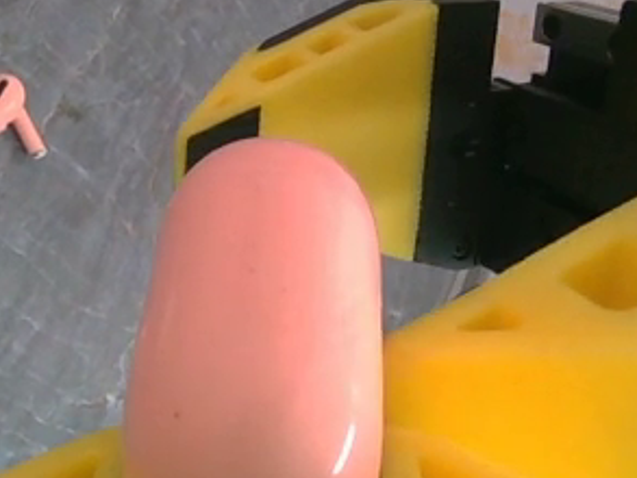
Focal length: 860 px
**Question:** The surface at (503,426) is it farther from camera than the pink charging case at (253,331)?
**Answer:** Yes

